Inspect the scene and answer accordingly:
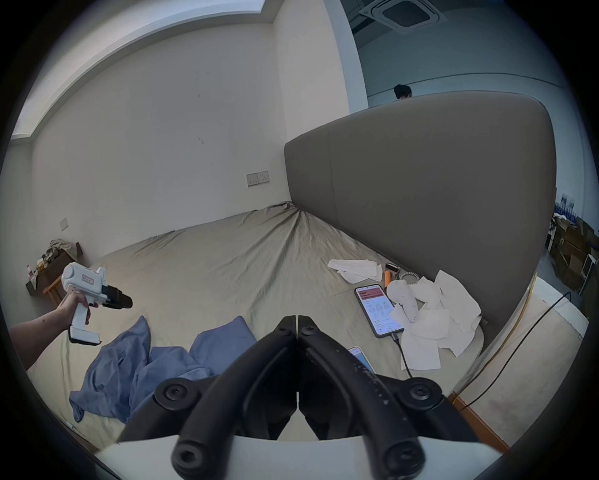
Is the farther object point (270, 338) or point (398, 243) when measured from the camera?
point (398, 243)

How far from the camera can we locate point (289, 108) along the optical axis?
1.088m

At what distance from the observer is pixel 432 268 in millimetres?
381

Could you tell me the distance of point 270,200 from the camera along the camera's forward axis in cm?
144.2

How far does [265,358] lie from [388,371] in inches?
12.43

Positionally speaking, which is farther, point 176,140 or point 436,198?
point 176,140

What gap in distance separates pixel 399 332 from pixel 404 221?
11.68 inches

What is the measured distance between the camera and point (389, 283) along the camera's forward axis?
452 millimetres

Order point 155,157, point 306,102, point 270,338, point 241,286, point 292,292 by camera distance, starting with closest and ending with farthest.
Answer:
point 270,338
point 292,292
point 241,286
point 306,102
point 155,157

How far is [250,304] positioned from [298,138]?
37.03 inches

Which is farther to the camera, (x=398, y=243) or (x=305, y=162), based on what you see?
(x=305, y=162)

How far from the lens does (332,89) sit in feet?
2.020

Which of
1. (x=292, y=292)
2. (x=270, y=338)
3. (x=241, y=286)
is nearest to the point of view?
(x=270, y=338)

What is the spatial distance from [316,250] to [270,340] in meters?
0.623

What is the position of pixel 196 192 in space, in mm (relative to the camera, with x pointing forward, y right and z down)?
(1205, -805, -377)

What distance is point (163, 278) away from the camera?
609 mm

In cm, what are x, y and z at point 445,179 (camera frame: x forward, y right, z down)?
(28.7, 31.9, -13.4)

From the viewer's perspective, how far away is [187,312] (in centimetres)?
43.1

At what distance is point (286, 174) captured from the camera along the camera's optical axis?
1406mm

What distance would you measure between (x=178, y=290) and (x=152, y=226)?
1.040 meters

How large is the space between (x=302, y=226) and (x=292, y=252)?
274 millimetres

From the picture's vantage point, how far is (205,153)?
1123mm

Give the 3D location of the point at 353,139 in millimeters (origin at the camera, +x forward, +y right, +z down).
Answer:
(535, 187, -351)
